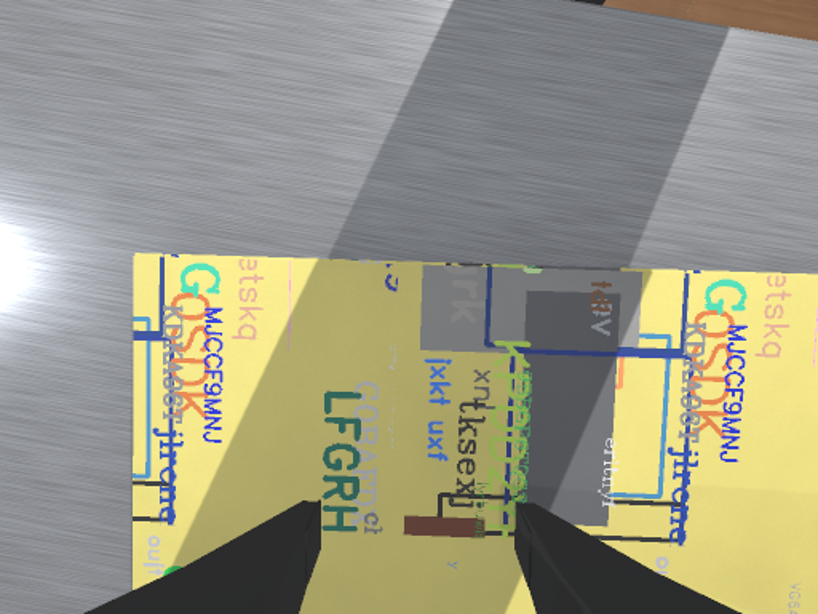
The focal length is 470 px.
[request] Where does the book sit, left or right, with respect to the gripper?
(A) left
(B) right
[reply] (B)
[request] Where does pixel column 504, row 157 sit, left or right, with respect to the gripper?
(A) right
(B) left
[reply] (A)
[request] Where does pixel column 729, row 29 sit, left or right, with respect to the gripper?
(A) left
(B) right
[reply] (B)
[request] Where does pixel column 176, row 13 sit, left or right, with respect to the gripper?
(A) left
(B) right
[reply] (A)
[request] Vertical offset of the book w.r.t. gripper axis, tool frame. Measure in millimetres.
[reply] Up: 18mm
[request] By how much should the gripper move forward to bring its tips level with the book?
(A) 62mm
(B) 239mm
(C) 31mm
(D) 121mm
[reply] (C)
